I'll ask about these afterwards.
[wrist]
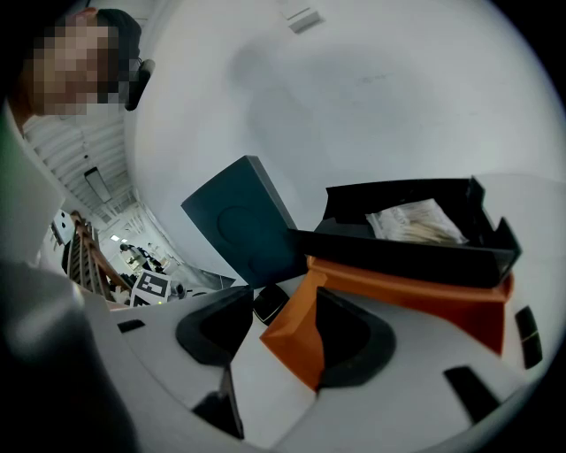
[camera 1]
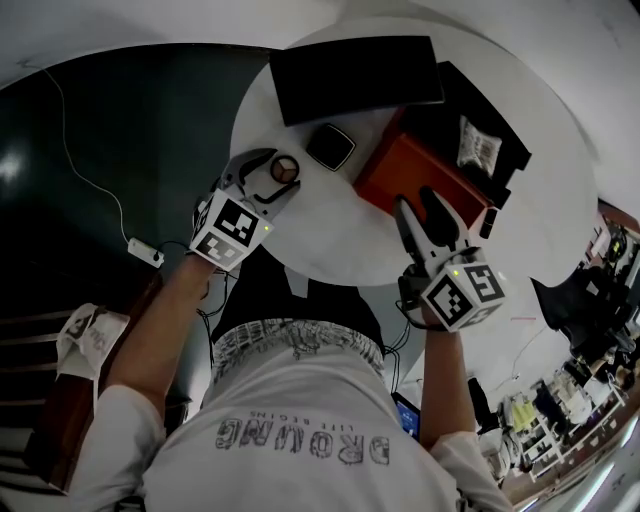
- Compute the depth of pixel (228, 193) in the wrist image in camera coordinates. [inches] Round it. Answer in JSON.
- {"estimate_in": 7}
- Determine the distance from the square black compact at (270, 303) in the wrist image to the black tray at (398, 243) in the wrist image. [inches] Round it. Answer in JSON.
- {"estimate_in": 9}
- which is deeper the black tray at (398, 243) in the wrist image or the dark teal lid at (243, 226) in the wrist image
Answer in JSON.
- {"estimate": "dark teal lid"}
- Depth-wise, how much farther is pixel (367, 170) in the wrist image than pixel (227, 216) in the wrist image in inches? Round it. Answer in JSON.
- {"estimate_in": 5}
